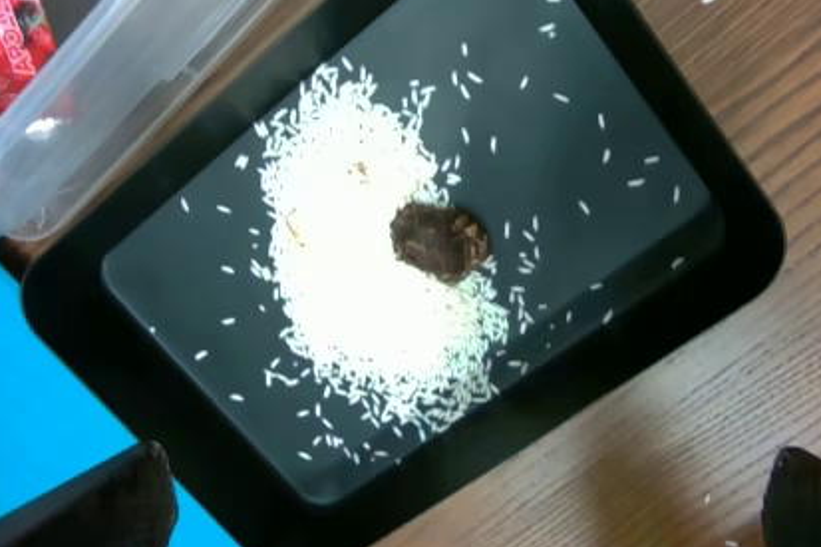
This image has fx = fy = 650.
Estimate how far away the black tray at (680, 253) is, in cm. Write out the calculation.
True size ≈ 19.4 cm
Opposite edges: (260, 62), (526, 444)
Size in the image = √((526 - 260)² + (444 - 62)²) = 465 px
Distance = focal length × true size / size in the image = 650 × 19.4 / 465 = 27.1 cm
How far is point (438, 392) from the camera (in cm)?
30.8
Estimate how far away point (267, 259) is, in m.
0.295
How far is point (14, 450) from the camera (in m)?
0.333
